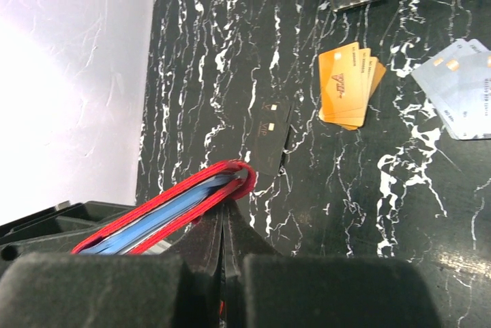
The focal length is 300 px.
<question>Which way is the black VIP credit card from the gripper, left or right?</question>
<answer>right</answer>
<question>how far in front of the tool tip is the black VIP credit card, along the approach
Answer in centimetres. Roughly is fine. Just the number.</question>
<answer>28</answer>
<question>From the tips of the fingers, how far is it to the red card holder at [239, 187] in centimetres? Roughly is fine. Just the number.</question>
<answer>2</answer>
